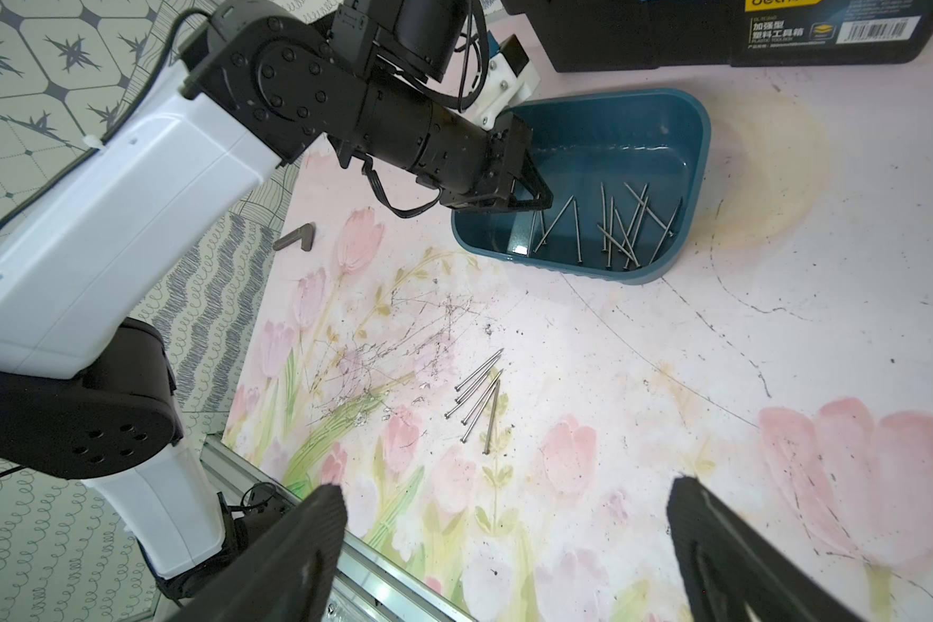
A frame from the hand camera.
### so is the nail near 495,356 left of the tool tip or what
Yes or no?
yes

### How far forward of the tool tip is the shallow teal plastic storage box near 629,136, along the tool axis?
13.3 in

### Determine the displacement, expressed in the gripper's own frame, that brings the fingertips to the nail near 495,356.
left 0.5 in; down 5.9 in; forward 10.8 in

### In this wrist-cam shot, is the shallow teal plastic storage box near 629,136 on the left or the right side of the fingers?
right

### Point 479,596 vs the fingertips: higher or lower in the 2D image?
lower

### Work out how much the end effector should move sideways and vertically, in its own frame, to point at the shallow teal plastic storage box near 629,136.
right 5.1 in; up 2.5 in

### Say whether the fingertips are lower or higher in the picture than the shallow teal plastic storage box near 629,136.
lower

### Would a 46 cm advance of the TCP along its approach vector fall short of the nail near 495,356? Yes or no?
no

